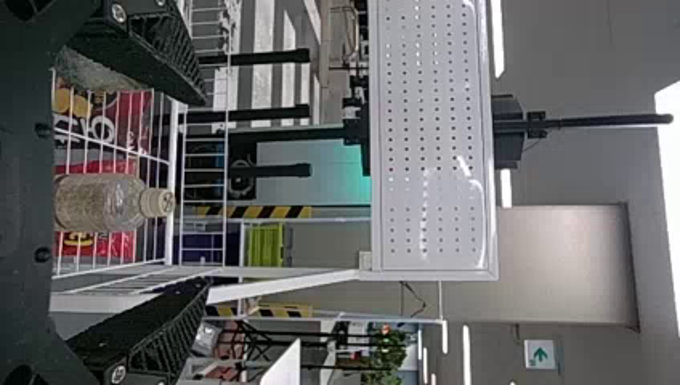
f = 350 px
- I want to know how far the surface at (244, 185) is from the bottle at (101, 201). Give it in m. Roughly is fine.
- About 2.02m.
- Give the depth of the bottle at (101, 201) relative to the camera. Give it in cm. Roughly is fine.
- About 35cm.
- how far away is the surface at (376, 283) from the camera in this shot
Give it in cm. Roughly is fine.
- About 215cm.
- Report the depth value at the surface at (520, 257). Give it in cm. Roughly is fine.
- About 206cm.
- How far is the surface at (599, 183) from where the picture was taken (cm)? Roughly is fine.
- About 229cm.
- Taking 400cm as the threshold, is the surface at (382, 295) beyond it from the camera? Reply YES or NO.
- NO.
